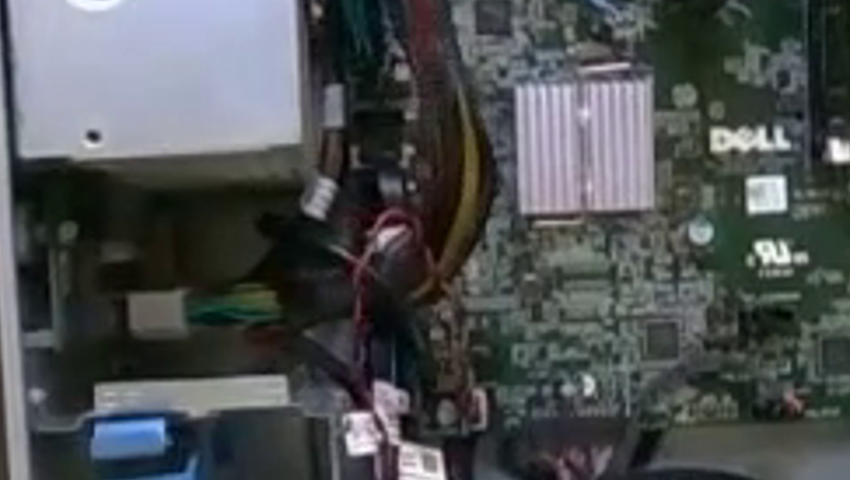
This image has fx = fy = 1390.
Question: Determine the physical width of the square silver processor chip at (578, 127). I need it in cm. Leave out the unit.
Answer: 4.5

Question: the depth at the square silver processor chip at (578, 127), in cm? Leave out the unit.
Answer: 45.3

